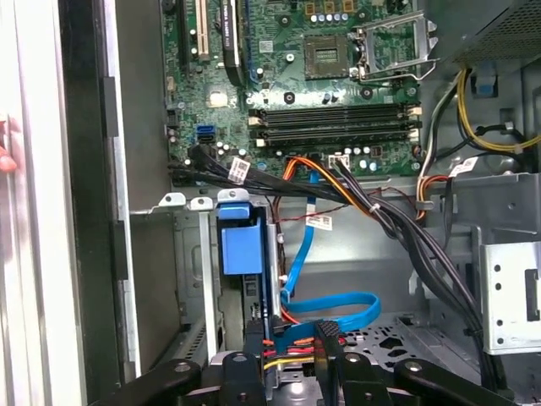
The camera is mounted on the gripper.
Input: Which is the more distant of pixel (x=418, y=19) and pixel (x=59, y=291)?
Output: Pixel (x=59, y=291) is more distant.
Input: depth of pixel (x=149, y=271)
Output: The camera is 10.3 in from pixel (x=149, y=271).
Input: Who's farther from the camera here, pixel (x=39, y=43) or pixel (x=412, y=364)?
Output: Pixel (x=39, y=43), I'd say.
Input: Looking at this photo, what's the depth of pixel (x=195, y=106)?
Output: About 12.9 in from the camera.
Input: How much distance separates the camera from pixel (x=425, y=118)?
Output: I'd estimate 13.1 in.
